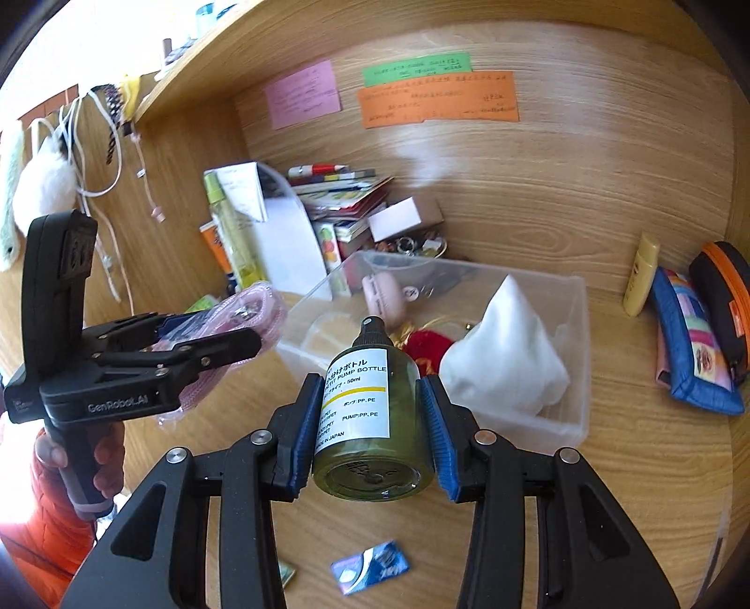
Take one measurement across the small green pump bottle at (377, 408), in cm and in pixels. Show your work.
Real size ~ 3.3 cm
Opposite edges: (320, 417), (417, 402)
Apparent size = sqrt((417 - 320)**2 + (417 - 402)**2) = 98 px
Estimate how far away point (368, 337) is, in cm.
12.4
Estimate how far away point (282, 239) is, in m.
0.376
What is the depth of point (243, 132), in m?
0.434
